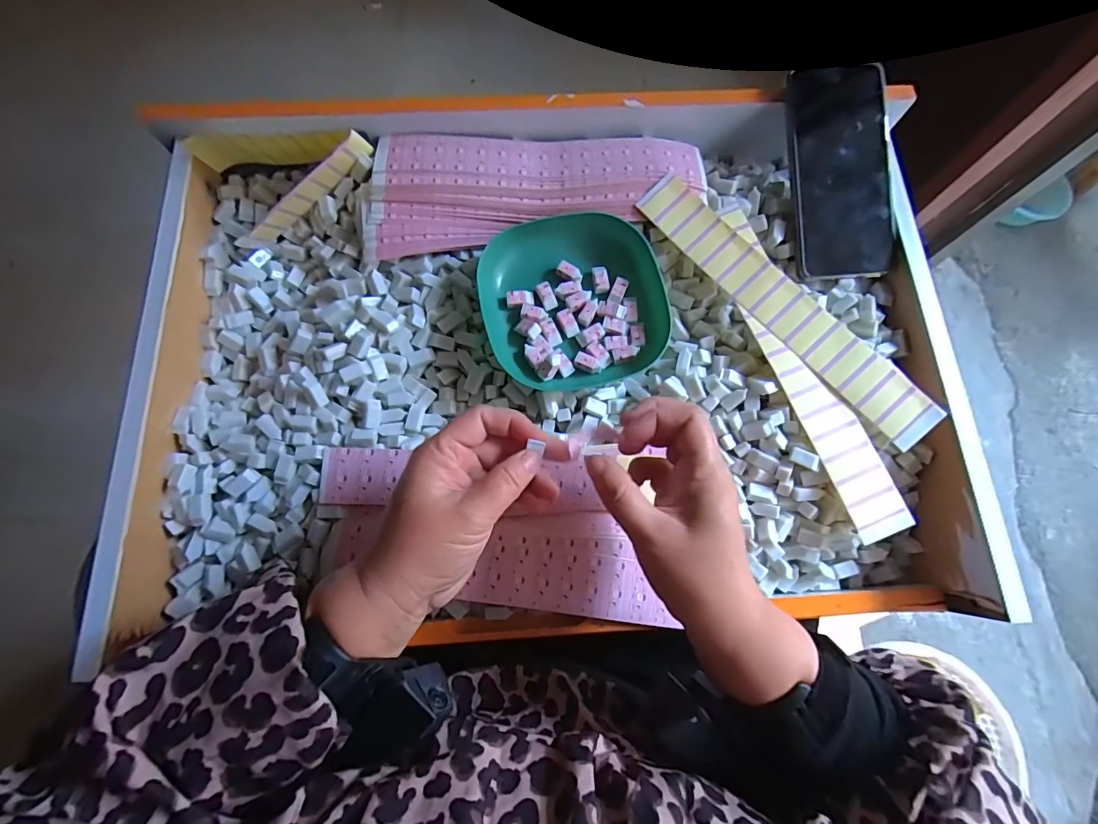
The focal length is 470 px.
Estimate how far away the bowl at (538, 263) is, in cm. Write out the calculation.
Edge pixels: (478, 302), (668, 302)
Real size ~ 14.6 cm
Size in pixels = 668 - 478 = 190 px
Distance = focal length * real size / size in pixels = 470 * 14.6 / 190 = 36.1 cm
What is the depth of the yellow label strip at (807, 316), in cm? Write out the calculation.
Edge pixels: (655, 185), (926, 433)
Real size ~ 27.8 cm
Size in pixels = sqrt((926 - 655)**2 + (433 - 185)**2) = 367 px
Distance = focal length * real size / size in pixels = 470 * 27.8 / 367 = 35.6 cm
